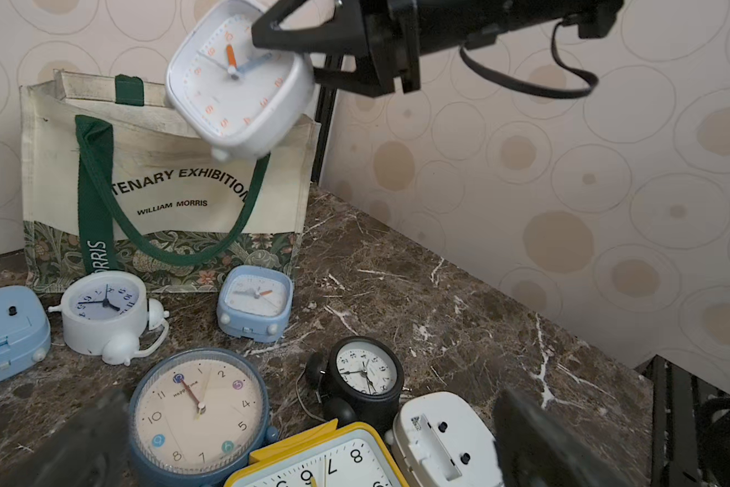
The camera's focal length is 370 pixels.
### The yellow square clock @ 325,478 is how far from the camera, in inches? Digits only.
12.2

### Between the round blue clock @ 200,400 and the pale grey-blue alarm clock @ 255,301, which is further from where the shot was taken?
pale grey-blue alarm clock

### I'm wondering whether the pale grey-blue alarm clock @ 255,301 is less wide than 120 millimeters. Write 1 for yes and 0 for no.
1

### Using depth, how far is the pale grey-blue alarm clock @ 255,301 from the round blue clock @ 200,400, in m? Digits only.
0.139

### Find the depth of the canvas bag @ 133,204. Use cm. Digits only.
41.2

